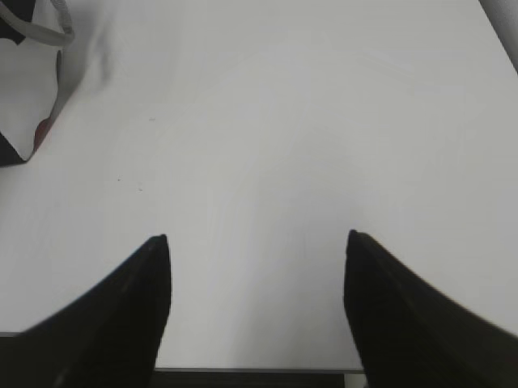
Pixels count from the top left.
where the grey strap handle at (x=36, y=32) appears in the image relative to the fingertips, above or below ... Above.
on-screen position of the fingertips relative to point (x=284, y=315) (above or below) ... Above.
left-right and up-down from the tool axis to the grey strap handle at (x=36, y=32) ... Left 20.6 centimeters and up 4.3 centimeters.
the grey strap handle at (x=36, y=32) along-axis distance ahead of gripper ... 31.5 centimeters.
